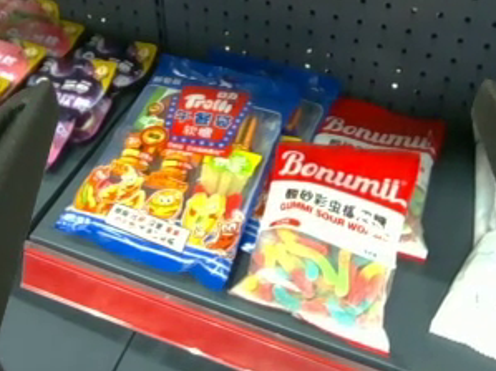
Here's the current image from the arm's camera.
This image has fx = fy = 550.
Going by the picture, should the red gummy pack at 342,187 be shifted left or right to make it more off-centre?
right
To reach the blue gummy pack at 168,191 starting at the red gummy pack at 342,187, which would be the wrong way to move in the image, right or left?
right
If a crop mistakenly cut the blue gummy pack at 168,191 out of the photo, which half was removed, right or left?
left
